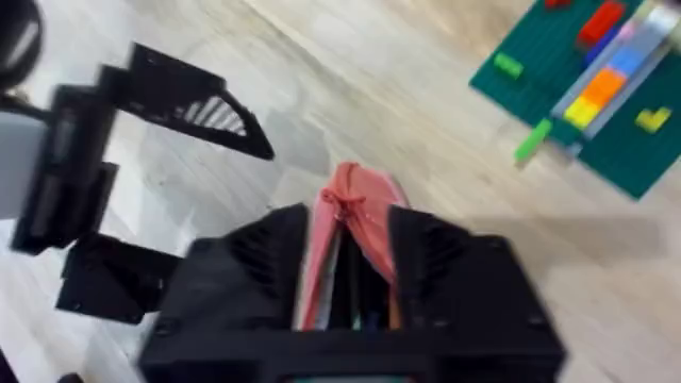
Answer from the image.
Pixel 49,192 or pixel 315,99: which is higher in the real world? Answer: pixel 49,192
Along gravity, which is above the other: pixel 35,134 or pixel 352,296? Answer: pixel 35,134
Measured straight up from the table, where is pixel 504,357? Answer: ~255 mm
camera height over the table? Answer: ~346 mm
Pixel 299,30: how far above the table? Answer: ~0 mm
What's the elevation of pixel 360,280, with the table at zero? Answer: ~83 mm
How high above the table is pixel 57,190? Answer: ~184 mm
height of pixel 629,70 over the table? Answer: ~65 mm
